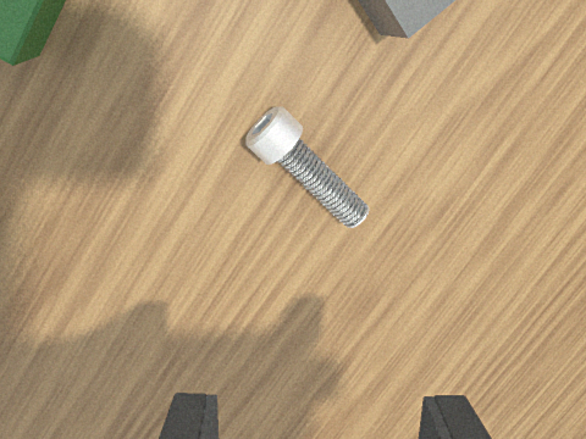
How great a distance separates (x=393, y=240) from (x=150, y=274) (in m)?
0.08

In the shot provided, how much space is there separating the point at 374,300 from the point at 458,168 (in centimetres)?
5.4

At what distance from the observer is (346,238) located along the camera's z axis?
0.19 meters

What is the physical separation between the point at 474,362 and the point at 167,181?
0.14m

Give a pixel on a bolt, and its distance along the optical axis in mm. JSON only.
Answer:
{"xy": [304, 165], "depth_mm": 163}

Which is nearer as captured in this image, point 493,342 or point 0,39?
point 0,39

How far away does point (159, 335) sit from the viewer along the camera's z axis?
0.610 feet

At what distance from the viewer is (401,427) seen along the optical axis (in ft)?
0.73

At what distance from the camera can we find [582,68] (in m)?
0.18

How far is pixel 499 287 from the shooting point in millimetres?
209

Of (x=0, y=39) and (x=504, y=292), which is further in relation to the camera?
(x=504, y=292)

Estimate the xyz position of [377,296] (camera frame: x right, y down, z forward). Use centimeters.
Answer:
(3.0, 2.8, 19.9)

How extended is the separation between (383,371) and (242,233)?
0.265 feet

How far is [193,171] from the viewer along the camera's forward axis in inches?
6.62

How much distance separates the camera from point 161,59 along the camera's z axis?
0.15 meters

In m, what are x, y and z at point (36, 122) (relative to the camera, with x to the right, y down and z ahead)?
(-0.073, -0.028, 0.153)

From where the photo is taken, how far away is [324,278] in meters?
0.19
